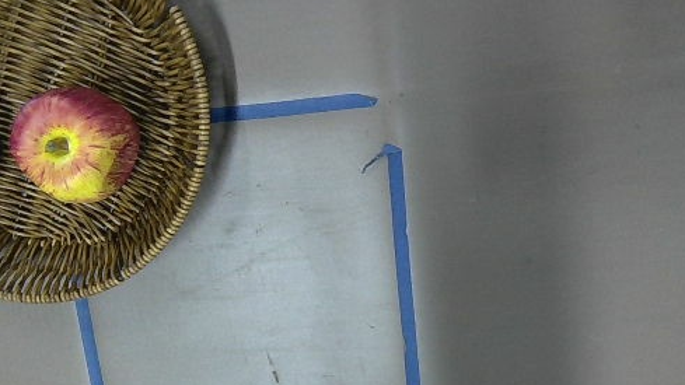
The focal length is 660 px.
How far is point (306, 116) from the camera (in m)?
0.434
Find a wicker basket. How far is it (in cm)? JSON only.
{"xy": [31, 2], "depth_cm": 42.1}
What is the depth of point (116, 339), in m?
0.480
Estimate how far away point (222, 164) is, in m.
0.445
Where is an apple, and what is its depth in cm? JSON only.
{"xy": [74, 137], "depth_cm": 37.5}
